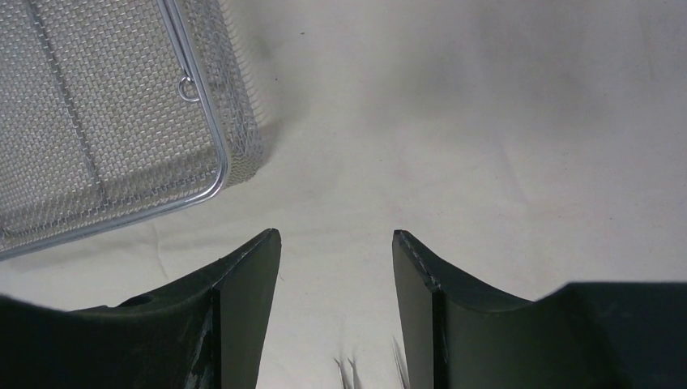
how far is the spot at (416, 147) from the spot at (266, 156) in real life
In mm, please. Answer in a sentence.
The estimated distance from the spot at (416, 147) to the spot at (266, 156) is 113 mm.
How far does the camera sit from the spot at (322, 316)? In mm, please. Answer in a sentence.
The z-distance from the camera to the spot at (322, 316) is 281 mm.
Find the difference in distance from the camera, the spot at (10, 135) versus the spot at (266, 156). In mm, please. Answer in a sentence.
Compared with the spot at (266, 156), the spot at (10, 135) is farther from the lens by 58 mm.
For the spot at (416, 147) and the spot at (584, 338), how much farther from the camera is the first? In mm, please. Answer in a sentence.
The spot at (416, 147) sits deeper in the scene than the spot at (584, 338), by 208 mm.
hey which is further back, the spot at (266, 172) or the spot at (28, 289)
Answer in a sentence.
Of the spot at (266, 172) and the spot at (28, 289), the one with the larger depth is the spot at (28, 289).
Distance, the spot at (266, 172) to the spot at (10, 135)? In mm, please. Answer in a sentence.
The 3D distance between the spot at (266, 172) and the spot at (10, 135) comes to 263 mm.
